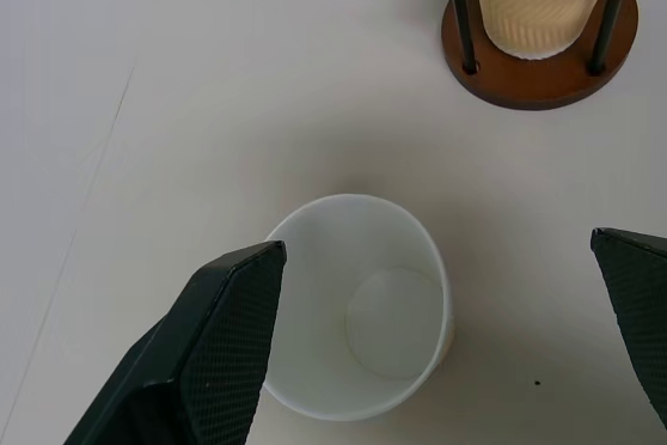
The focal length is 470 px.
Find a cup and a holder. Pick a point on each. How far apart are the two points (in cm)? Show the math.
Cup: pixel (362, 331), depth: about 22.7 cm
Holder: pixel (506, 80), depth: about 24.8 cm
Offset in the image plane: about 14.7 cm
Depth offset = 24.8 - 22.7 = 2.1 cm
Straight-line distance = sqrt(offset in the image plane^2 + depth offset^2) = sqrt(14.7^2 + 2.1^2) = 14.8 cm
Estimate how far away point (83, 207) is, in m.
0.307
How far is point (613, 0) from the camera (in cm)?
19.5
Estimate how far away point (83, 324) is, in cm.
28.3
